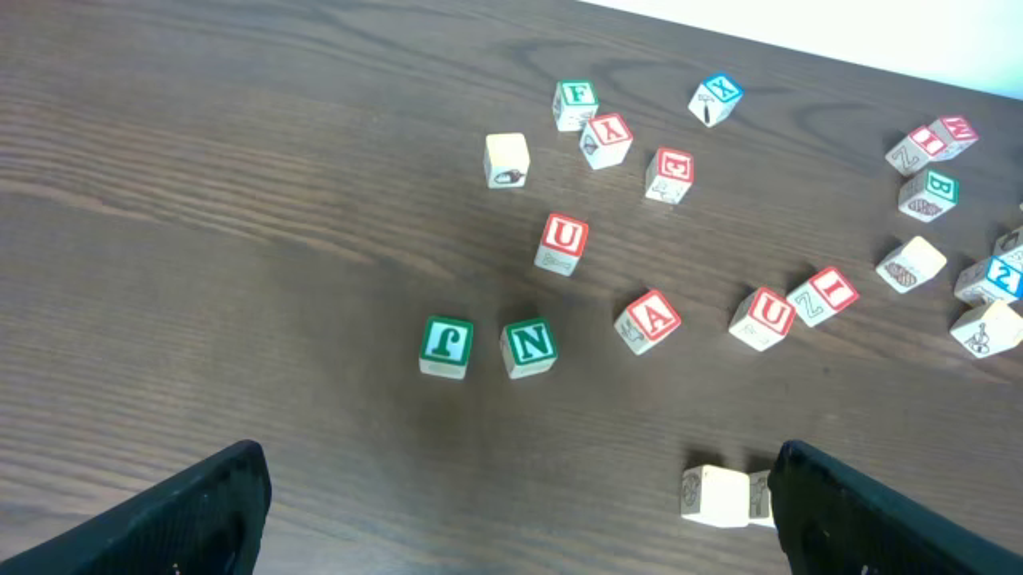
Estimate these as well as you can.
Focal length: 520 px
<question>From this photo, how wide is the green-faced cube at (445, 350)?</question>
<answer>Just about 2.9 cm.</answer>
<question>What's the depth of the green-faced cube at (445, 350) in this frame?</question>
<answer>I'd estimate 32.8 cm.</answer>
